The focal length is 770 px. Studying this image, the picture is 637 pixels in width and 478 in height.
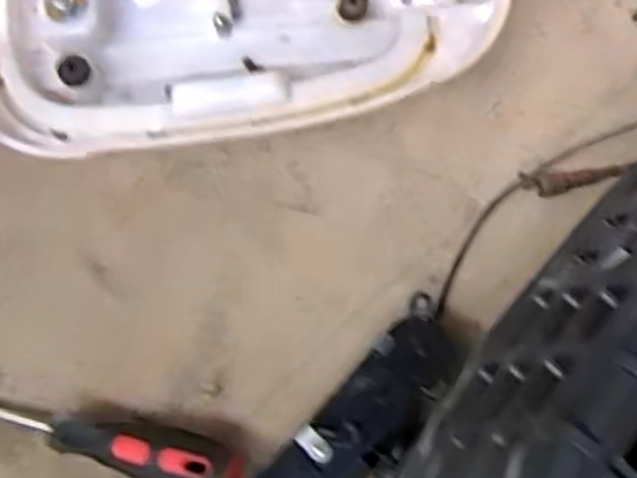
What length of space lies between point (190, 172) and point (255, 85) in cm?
7.2

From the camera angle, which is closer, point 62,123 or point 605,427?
point 605,427

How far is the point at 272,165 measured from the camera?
0.495 metres

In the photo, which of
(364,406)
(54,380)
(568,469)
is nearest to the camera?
(568,469)

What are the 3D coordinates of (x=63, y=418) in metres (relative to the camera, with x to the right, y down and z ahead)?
(-0.141, 0.100, 0.447)

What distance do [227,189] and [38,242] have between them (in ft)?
0.399

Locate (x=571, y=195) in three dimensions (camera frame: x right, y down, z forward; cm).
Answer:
(16.0, -2.8, 47.7)

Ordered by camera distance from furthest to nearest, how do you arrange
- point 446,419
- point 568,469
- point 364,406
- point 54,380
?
point 54,380 → point 364,406 → point 446,419 → point 568,469

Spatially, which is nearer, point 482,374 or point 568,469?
point 568,469

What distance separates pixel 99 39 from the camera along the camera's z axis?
51.1cm

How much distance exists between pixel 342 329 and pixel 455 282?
0.074 m

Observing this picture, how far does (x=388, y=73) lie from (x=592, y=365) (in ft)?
0.866

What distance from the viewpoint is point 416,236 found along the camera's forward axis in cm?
47.7

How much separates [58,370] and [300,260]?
154 millimetres

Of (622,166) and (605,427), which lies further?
(622,166)

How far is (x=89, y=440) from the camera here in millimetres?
441

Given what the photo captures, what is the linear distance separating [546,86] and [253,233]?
21.4cm

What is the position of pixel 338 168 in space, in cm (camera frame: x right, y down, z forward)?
(1.3, -4.5, 49.3)

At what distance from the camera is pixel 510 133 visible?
0.489m

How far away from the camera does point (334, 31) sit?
506 millimetres

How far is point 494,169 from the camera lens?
0.484 m

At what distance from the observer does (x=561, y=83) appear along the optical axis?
498 mm

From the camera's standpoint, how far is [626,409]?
24.5 cm
